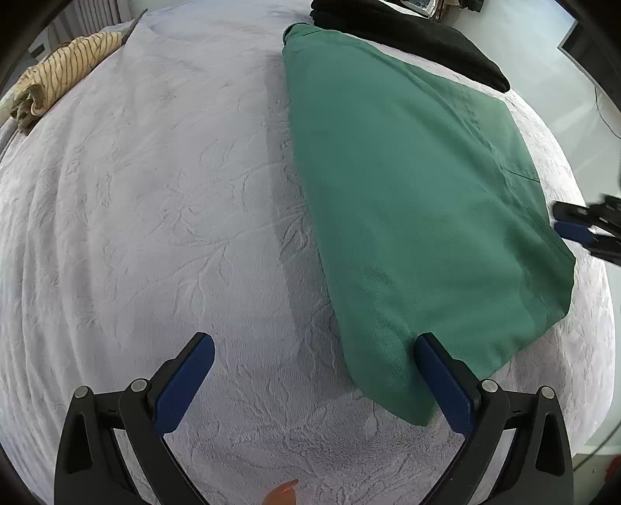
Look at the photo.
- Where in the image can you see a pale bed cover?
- (x=155, y=214)
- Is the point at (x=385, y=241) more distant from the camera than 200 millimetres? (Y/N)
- N
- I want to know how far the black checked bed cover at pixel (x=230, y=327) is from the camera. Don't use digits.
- no black checked bed cover in view
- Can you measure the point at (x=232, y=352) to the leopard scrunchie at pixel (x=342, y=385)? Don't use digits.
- leopard scrunchie not found
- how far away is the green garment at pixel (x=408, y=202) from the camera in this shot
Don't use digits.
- one hundred nine millimetres
